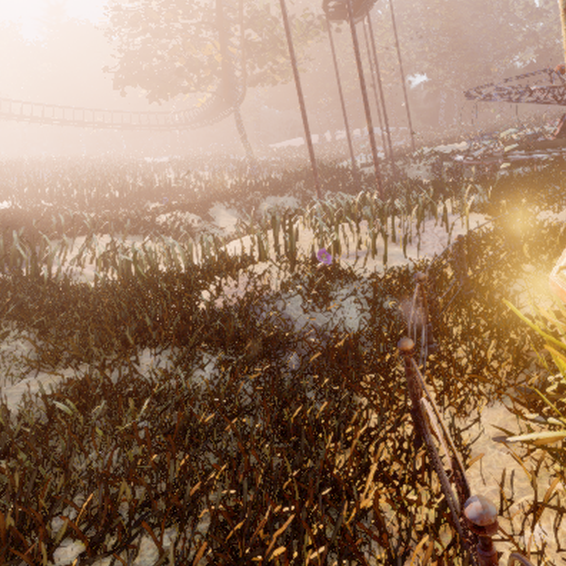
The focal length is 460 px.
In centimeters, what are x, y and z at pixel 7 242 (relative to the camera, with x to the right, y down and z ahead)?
(-874, -146, 1536)

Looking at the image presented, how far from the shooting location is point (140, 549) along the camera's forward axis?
3795mm

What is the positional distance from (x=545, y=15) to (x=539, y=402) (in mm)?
82582

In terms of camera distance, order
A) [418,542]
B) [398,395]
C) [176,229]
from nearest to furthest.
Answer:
[418,542], [398,395], [176,229]

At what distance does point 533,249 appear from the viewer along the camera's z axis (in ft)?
28.3

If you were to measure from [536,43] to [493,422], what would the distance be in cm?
7607

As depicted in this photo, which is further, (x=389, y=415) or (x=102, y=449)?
(x=389, y=415)

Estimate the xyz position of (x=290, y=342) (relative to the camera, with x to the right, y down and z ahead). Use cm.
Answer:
(15, 84, 715)

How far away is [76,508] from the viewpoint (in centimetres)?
390

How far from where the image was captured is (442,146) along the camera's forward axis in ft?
126

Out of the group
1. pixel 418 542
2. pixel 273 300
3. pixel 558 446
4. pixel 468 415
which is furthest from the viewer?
pixel 273 300

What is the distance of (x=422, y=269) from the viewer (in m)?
9.30

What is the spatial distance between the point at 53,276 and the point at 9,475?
354 inches

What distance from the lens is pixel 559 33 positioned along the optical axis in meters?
67.7

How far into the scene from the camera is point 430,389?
6.07m

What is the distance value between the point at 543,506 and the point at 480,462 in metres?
0.67

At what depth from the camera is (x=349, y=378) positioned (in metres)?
6.40

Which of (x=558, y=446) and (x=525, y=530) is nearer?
(x=525, y=530)

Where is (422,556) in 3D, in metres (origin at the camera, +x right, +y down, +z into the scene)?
(1.07, 2.01, 3.69)

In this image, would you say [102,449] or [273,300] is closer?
[102,449]

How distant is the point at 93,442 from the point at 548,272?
301 inches

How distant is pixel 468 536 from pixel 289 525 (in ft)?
4.18

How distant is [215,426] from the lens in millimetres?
5490
